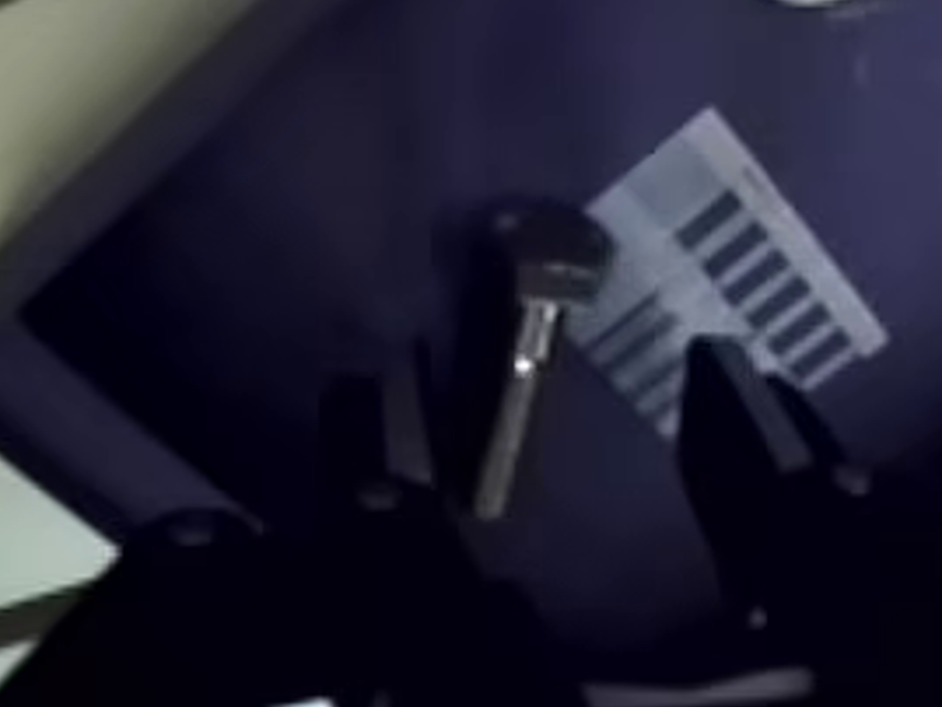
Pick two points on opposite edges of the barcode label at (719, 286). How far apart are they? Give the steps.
Actual size ≈ 3.6 cm
Endpoints: (608, 375), (803, 220)
Size in the image = √((803 - 608)² + (375 - 220)²) = 249 px
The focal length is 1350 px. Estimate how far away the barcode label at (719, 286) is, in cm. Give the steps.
Distance = focal length × actual size / size in the image = 1350 × 3.6 / 249 = 19.5 cm
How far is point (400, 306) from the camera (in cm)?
18.4
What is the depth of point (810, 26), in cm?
16.7
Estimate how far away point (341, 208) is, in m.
0.177
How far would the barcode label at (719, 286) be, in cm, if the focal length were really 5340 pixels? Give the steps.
Distance = focal length × actual size / size in the image = 5340 × 3.6 / 249 = 77.2 cm
